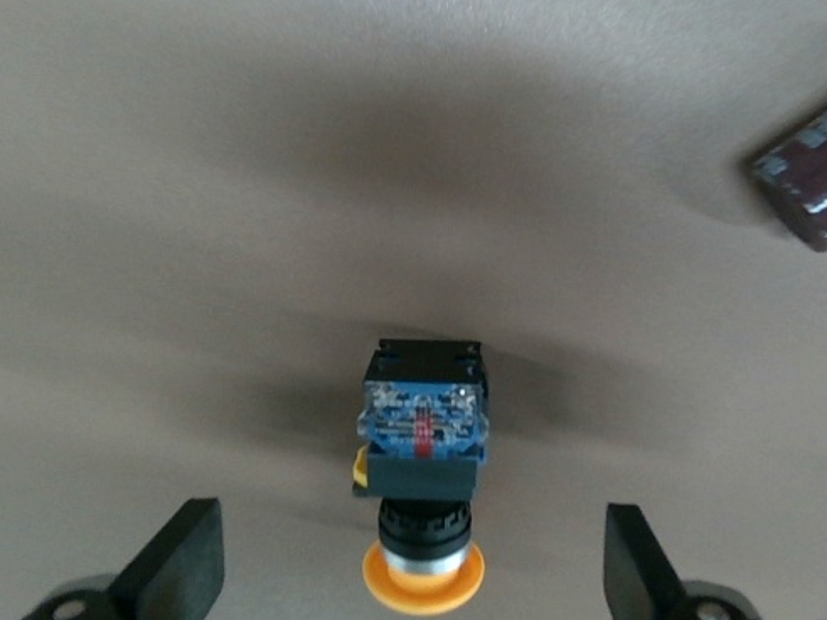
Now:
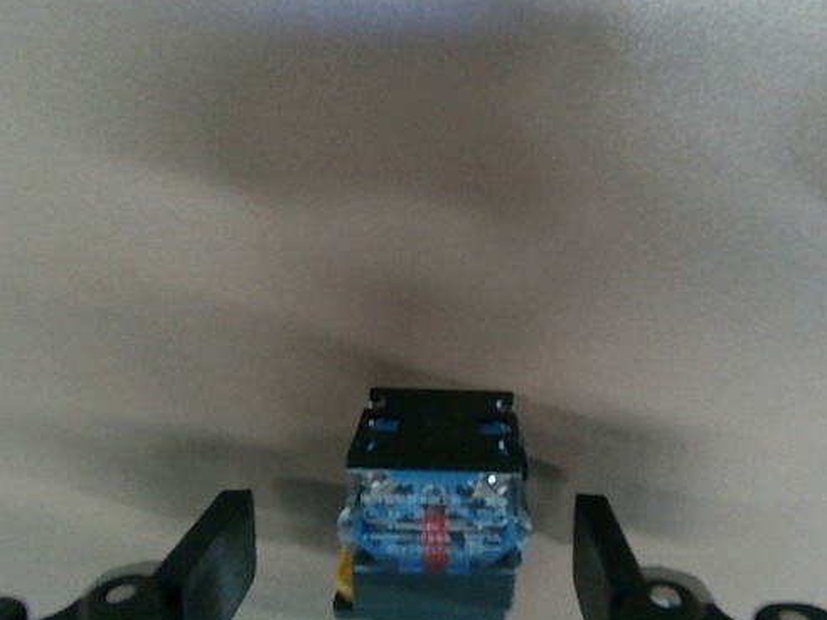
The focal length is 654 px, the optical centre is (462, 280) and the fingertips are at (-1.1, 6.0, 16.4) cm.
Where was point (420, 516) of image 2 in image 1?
[413, 416]
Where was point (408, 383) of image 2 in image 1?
[406, 334]
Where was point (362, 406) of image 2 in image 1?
[373, 348]
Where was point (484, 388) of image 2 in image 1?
[460, 338]
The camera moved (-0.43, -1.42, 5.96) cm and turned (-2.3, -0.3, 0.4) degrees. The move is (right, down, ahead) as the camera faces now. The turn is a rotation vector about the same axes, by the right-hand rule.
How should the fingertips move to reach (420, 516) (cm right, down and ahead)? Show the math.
Same point in image 1: (413, 416)
Lens distortion: small
With the camera's turn undone = (413, 416) rotated by (2.3, 0.3, -0.4) degrees = (418, 389)
Shift in y = 389 - 516 = -127 px
Pixels from centre = 389 - 280 = 109 px
Depth = (focal length · move down - pixels from centre · move ahead) / shift = (654 · (-1.42) - 109 · 5.96) / (-127) = (-928.68 - 649.64) / (-127) = -1578.32 / (-127) = 12.4 cm
Right of the camera = (x - centre x) · depth / focal length = (420 - 462) · 12.4 / 654 = -0.8 cm
Down from the camera = (y - centre y) · depth / focal length = (516 - 280) · 12.4 / 654 = 4.5 cm
Offset = (right, down, depth) - fingertips = (-0.8, 4.5, 12.4) - (-1.1, 6.0, 16.4) = (0.3, -1.5, -4.0) cm
If I closed now, would that point be between the fingertips? no
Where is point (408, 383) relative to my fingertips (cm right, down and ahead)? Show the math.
Same point in image 1: (406, 334)
Lens distortion: small
With the camera's turn undone = (406, 334) rotated by (2.3, 0.3, -0.4) degrees = (410, 308)
Shift in y = 308 - 383 = -75 px
Pixels from centre = 308 - 280 = 28 px
Depth = (focal length · move down - pixels from centre · move ahead) / shift = (654 · (-1.42) - 28 · 5.96) / (-75) = (-928.68 - 166.88) / (-75) = -1095.56 / (-75) = 14.6 cm
Right of the camera = (x - centre x) · depth / focal length = (408 - 462) · 14.6 / 654 = -1.2 cm
Down from the camera = (y - centre y) · depth / focal length = (383 - 280) · 14.6 / 654 = 2.3 cm
Offset = (right, down, depth) - fingertips = (-1.2, 2.3, 14.6) - (-1.1, 6.0, 16.4) = (-0.1, -3.7, -1.8) cm
If I closed now, would that point be between the fingertips? no
